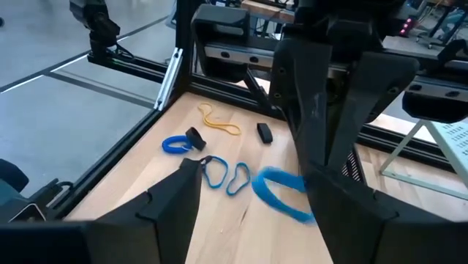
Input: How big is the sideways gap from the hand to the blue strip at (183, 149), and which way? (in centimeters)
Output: 10.5 cm to the left
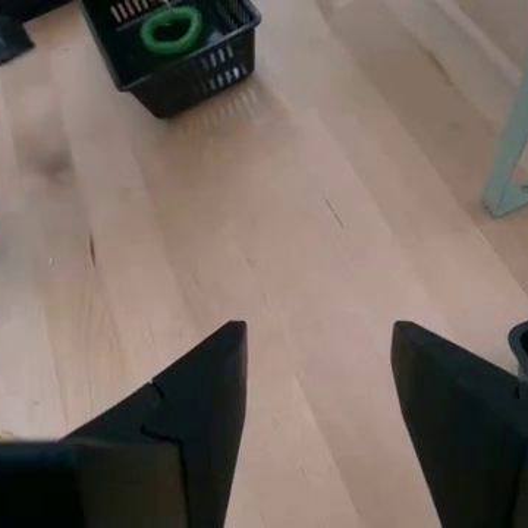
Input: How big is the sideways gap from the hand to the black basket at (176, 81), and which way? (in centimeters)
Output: 8.8 cm to the left
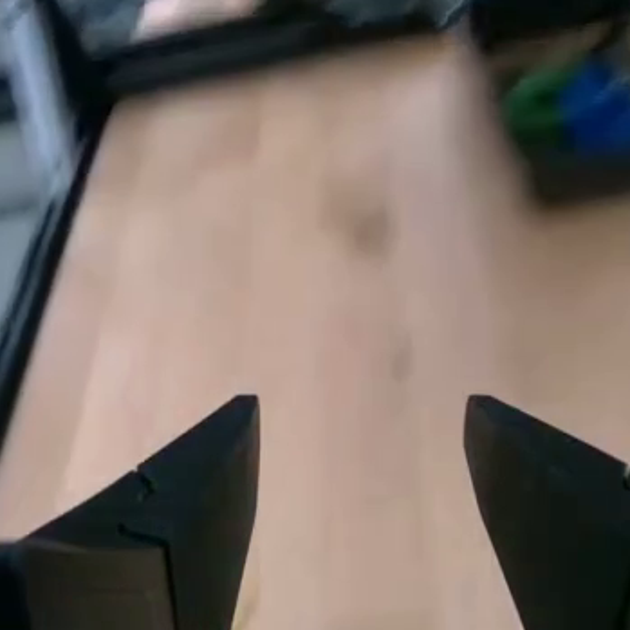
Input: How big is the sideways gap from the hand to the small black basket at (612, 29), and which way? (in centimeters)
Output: 18.4 cm to the right
